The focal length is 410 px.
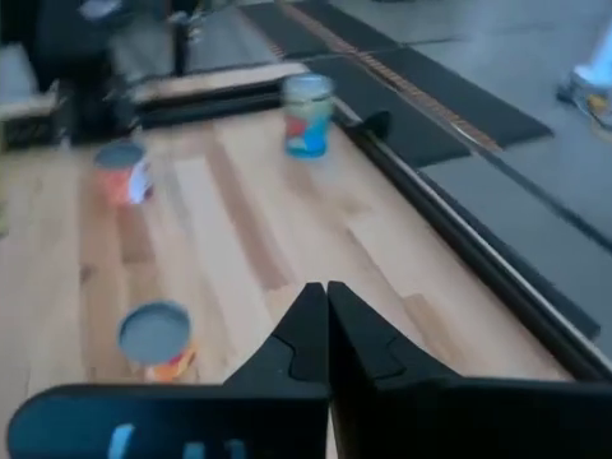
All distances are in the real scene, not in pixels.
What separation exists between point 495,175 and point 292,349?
237.5 cm

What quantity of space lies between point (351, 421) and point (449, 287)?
0.400 meters

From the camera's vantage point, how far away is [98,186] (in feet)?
1.765

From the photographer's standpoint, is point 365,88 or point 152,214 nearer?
point 152,214

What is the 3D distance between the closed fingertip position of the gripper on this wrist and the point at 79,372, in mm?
326

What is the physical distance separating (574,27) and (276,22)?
2837mm

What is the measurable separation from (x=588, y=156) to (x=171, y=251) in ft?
8.616

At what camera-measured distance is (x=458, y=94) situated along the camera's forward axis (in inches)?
115.33

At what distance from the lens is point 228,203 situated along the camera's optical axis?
0.529 m

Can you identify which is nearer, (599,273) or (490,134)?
(599,273)

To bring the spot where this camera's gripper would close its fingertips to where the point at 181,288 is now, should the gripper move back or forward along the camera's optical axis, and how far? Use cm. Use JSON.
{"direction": "forward", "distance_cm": 31.2}

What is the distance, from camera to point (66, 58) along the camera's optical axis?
0.531 meters

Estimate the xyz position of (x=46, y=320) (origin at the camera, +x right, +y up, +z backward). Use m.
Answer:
(-0.251, -0.088, -0.381)

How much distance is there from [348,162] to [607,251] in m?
1.727

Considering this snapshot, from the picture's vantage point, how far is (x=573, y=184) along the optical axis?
2190 mm

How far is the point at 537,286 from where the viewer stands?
0.440 metres

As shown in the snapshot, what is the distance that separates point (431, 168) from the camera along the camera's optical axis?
2.220 meters

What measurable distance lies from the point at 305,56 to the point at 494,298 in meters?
3.260

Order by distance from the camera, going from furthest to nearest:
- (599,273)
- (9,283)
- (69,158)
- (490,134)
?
(490,134), (599,273), (69,158), (9,283)

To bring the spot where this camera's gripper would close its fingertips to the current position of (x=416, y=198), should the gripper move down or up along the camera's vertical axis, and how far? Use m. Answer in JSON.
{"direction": "up", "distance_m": 0.059}

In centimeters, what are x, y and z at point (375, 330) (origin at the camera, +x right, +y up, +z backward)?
(1.3, -1.9, -7.7)

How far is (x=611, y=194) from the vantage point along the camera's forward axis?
2.140 meters

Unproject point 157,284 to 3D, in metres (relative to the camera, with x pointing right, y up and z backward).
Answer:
(-0.155, -0.058, -0.422)

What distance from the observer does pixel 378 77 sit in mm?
3098

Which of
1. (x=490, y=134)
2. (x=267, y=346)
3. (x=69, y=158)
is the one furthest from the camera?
(x=490, y=134)

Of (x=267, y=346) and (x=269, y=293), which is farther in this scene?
(x=269, y=293)

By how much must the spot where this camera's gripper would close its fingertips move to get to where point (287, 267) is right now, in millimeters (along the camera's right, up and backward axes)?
(-24, -22, -345)
